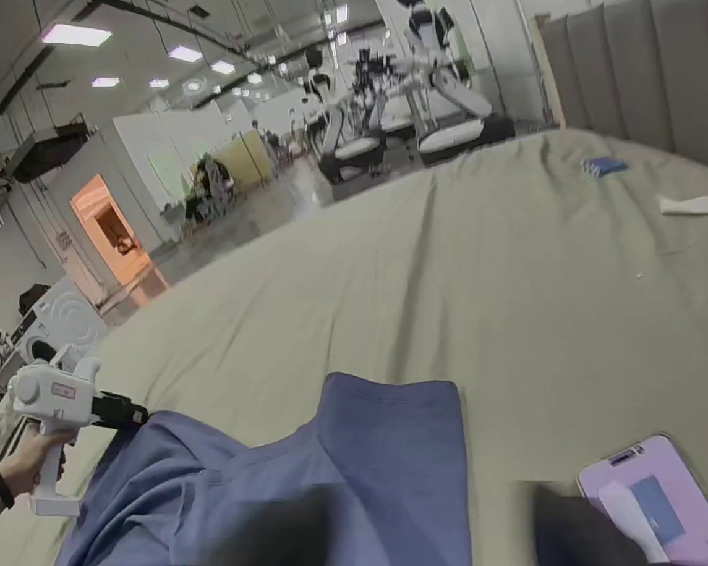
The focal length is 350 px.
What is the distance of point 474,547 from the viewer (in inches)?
6.38

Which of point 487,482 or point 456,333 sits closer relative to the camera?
point 487,482

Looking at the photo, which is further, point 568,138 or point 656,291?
point 568,138

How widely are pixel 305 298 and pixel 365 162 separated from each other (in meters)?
3.444

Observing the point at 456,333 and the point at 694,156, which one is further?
the point at 694,156

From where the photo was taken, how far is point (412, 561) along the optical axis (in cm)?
16.3

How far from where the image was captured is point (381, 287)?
0.482m

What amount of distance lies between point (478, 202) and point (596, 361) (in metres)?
0.432

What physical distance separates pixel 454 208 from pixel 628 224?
31.9 centimetres

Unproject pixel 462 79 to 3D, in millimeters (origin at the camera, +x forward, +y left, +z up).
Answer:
(2226, -695, 1504)

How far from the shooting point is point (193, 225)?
6.975m

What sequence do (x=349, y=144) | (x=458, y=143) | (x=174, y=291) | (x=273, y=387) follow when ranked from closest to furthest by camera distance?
(x=273, y=387) < (x=174, y=291) < (x=458, y=143) < (x=349, y=144)

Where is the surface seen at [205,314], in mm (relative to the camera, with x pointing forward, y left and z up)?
(738, 327, -59)

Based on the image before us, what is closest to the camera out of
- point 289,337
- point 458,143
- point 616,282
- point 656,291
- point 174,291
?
point 656,291

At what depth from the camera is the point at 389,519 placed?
0.632 ft

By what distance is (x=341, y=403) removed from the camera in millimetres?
289

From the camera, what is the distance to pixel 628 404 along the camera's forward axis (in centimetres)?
18.6

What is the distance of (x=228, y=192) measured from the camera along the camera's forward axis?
7.132m

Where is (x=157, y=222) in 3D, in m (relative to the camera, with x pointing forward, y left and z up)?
(6.788, 4.157, 1.370)

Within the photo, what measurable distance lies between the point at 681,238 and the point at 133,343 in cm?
118.7

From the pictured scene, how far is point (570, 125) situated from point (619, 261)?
0.789 metres

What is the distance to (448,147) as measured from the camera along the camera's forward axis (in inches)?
89.87

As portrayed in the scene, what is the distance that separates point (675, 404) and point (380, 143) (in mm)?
4069
